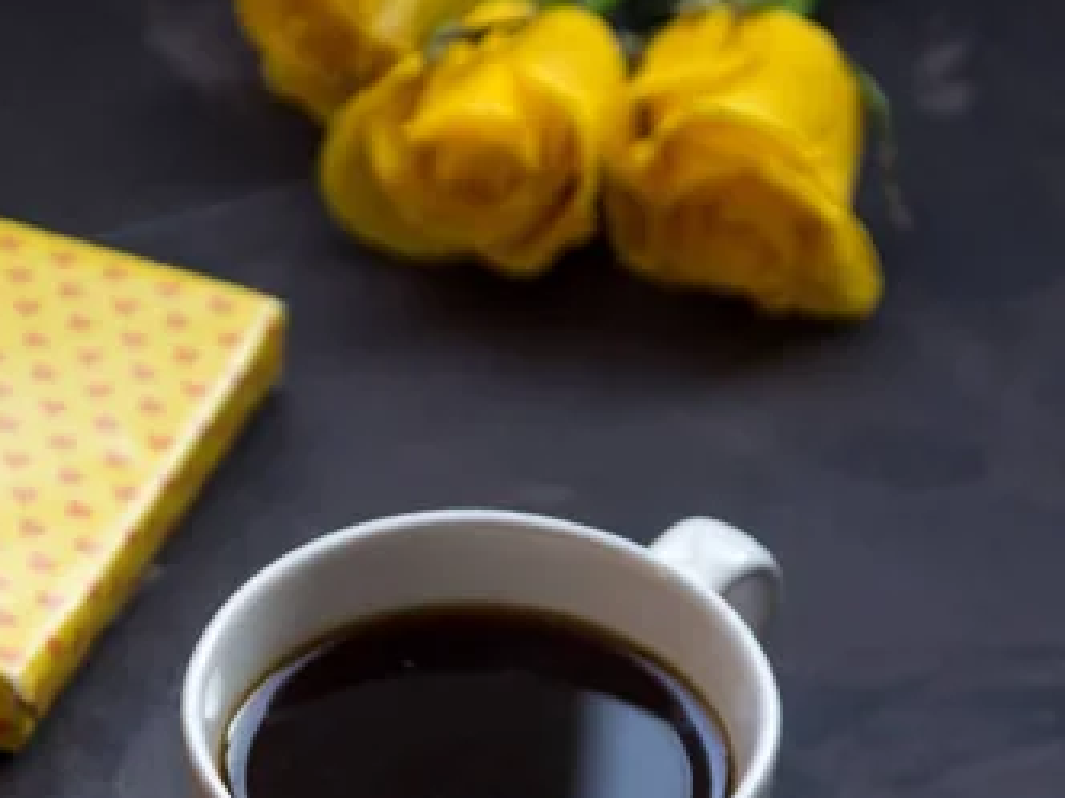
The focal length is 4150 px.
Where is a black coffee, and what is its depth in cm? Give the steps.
Position in the image: (476, 754)
Edges: (226, 748), (726, 761)
Size in pixels = sqrt((726 - 226)^2 + (761 - 748)^2) = 500 px
Actual size: about 7.7 cm
Distance = focal length * actual size / size in pixels = 4150 * 7.7 / 500 = 63.9 cm
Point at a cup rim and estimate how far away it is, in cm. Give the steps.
Position in the image: (476, 520)
Edges: (187, 687), (777, 732)
Size in pixels = sqrt((777 - 187)^2 + (732 - 687)^2) = 592 px
Actual size: about 8.6 cm
Distance = focal length * actual size / size in pixels = 4150 * 8.6 / 592 = 60.3 cm
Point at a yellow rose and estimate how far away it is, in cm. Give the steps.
Position in the image: (745, 165)
Edges: (694, 11), (793, 312)
Size in pixels = sqrt((793 - 694)^2 + (312 - 11)^2) = 317 px
Actual size: about 6.0 cm
Distance = focal length * actual size / size in pixels = 4150 * 6.0 / 317 = 78.5 cm
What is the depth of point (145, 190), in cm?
82.1
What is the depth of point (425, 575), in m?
0.656
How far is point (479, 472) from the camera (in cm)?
75.5
